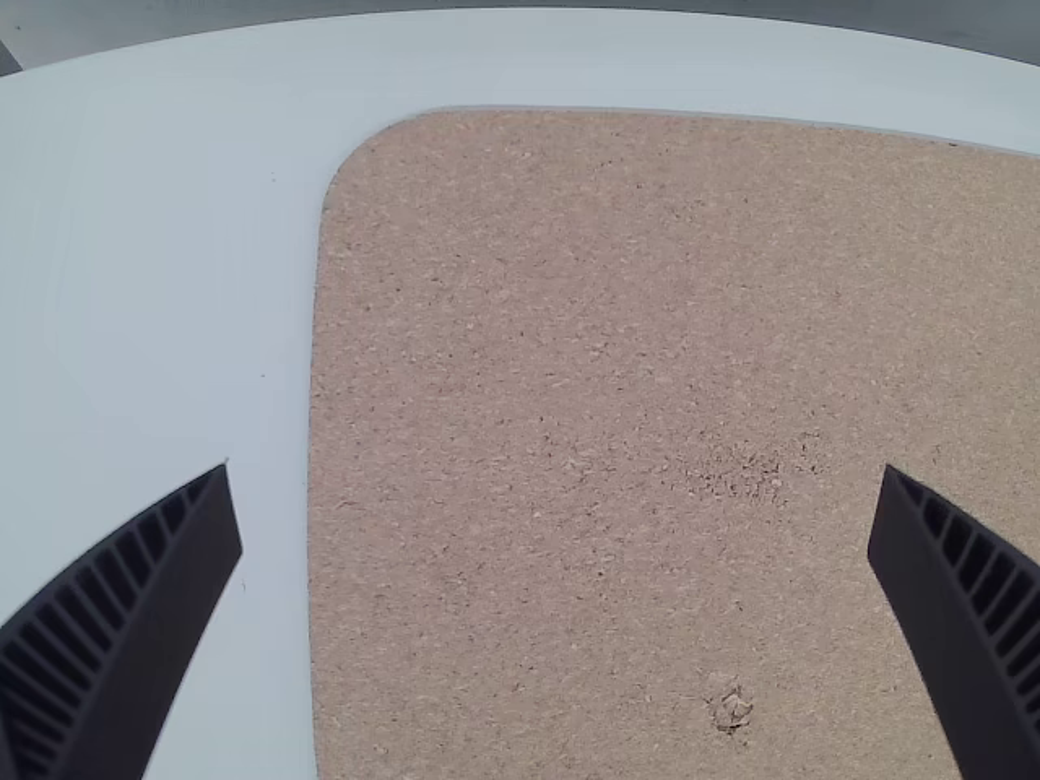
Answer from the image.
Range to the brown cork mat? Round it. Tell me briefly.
The camera sees the brown cork mat at a depth of 0.26 m.
